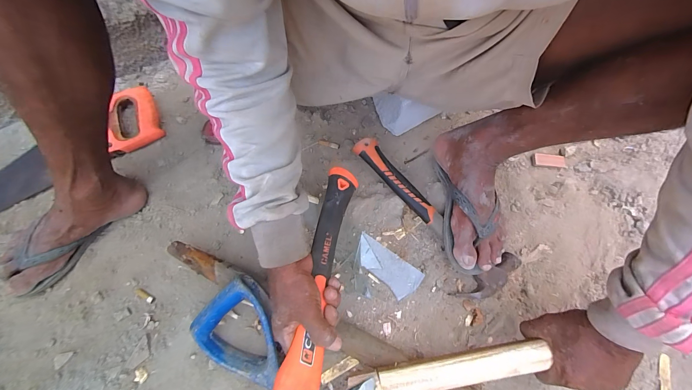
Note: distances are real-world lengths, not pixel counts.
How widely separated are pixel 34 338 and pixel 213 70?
1.679 ft

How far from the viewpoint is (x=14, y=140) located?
0.58 meters

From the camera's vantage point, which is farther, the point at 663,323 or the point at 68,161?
the point at 68,161

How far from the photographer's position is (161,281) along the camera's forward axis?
0.49 m

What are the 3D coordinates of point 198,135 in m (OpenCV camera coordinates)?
(-0.305, -0.122, 0.606)

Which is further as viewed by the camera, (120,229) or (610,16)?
(120,229)

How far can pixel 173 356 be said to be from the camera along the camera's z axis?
44.3cm

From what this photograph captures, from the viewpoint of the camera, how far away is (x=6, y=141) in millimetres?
576

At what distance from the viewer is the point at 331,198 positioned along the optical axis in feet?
1.42

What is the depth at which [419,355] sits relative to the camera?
0.45 meters

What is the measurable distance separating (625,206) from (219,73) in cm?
69.4

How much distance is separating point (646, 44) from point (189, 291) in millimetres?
641

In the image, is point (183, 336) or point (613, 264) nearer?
point (183, 336)

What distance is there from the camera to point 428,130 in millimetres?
599

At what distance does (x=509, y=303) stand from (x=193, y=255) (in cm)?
51.7

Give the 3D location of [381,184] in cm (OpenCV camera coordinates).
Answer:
(6.5, -2.0, 54.0)

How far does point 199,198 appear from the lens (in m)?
0.55

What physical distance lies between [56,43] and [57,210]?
0.26m

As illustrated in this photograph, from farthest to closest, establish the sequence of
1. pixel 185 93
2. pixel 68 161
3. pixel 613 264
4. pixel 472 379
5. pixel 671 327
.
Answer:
pixel 185 93, pixel 613 264, pixel 68 161, pixel 472 379, pixel 671 327

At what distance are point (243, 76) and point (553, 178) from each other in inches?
22.48

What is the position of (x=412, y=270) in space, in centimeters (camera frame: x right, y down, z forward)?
(10.9, 12.4, 48.5)

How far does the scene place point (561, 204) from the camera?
0.54 meters

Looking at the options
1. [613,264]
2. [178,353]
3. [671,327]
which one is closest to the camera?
[671,327]
